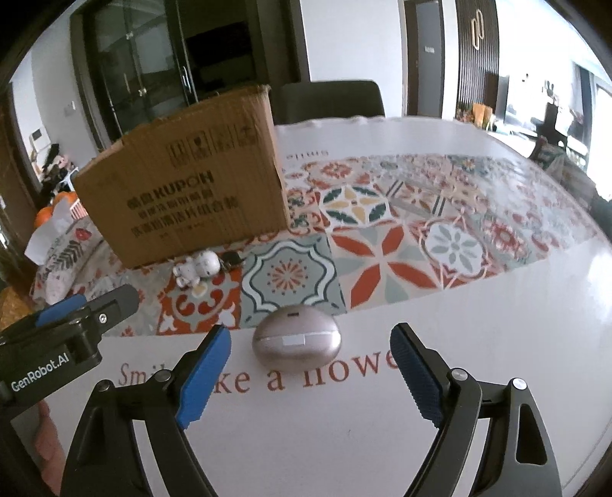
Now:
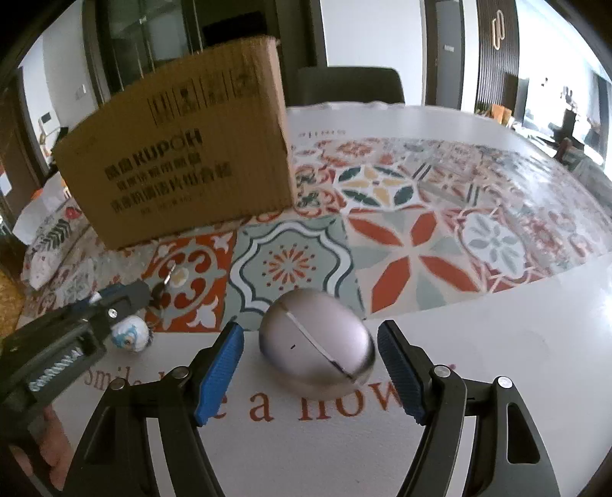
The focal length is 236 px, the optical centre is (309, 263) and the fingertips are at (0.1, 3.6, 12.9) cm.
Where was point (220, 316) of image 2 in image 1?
[238, 317]
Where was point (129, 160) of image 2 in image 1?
[150, 194]
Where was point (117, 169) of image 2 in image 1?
[138, 201]
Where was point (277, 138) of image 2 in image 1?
[274, 176]
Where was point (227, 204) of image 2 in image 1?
[234, 228]
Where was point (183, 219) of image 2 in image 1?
[196, 241]
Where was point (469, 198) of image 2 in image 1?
[435, 209]
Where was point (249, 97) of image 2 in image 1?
[250, 145]
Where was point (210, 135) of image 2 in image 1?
[220, 175]
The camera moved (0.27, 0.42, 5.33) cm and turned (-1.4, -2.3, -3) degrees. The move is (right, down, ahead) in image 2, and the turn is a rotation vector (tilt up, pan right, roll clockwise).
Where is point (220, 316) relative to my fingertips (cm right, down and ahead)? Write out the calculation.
In image 1: (238, 317)
Lens distortion: small
Without the rotation = (238, 317) rotated by (1.4, 2.3, 3) degrees = (246, 307)
Shift in x = 246 - 220 = 26 px
Pixels from centre = 246 - 309 = -63 px
Depth = (focal length * move right - pixels from centre * move ahead) / shift = (236 * 0.27 - (-63) * 5.33) / 26 = (63.72 - (-335.79)) / 26 = 399.51 / 26 = 15.4 cm
Right of the camera ≈ -6.3 cm
Down from the camera ≈ 3.7 cm
Offset = (right, down, depth) - fingertips = (-6.3, 3.7, 15.4) - (0.1, 3.6, 12.9) = (-6.4, 0.1, 2.5) cm
Would the fingertips close on that exact spot? no
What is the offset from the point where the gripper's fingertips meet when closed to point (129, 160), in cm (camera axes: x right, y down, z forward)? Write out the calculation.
In image 1: (150, 194)
Lens distortion: too large to triangulate
Depth by eye ≈ 13.8 cm
Right of the camera ≈ -14.8 cm
Down from the camera ≈ -8.5 cm
Offset = (right, down, depth) - fingertips = (-14.8, -8.5, 13.8) - (0.1, 3.6, 12.9) = (-14.9, -12.1, 0.9) cm
Would the fingertips close on that exact spot? no
